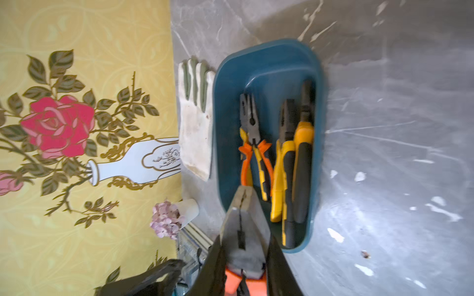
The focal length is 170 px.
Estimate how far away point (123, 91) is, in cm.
42.6
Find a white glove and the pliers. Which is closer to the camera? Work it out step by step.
White glove: at (195, 77), depth ≈ 37.5 cm
Pliers: at (255, 144), depth ≈ 27.7 cm
Comparison: 27.7 < 37.5
Closer: pliers
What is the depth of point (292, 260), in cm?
29.3
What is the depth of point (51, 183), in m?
0.365
